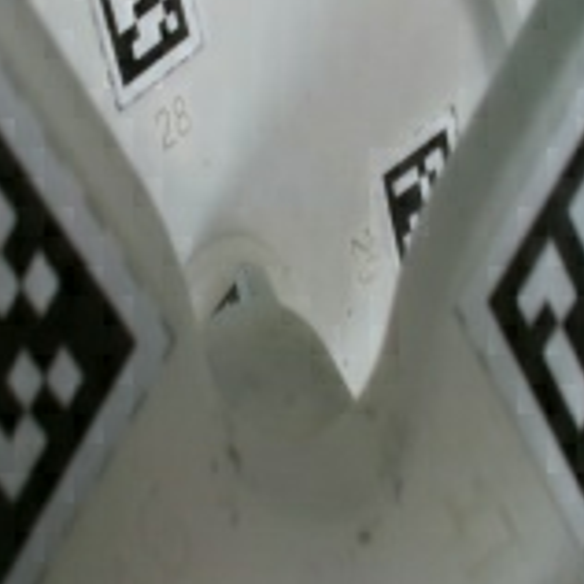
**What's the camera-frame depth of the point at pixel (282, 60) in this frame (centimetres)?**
16.6 centimetres

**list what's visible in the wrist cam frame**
black-and-white square markers, pale gripper fingers, pale surface, handwritten number

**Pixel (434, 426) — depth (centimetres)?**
6.3 centimetres

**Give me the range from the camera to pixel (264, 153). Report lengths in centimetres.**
16.8 centimetres

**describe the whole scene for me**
The view looks between two pale, translucent-looking gripper fingers, with large black-and-white markers at the left and right edges. Beyond them is a whitish surface with more printed markers and a handwritten 28. A rounded, pale greyish shape sits near the middle, but it's too blurry to say what it is.

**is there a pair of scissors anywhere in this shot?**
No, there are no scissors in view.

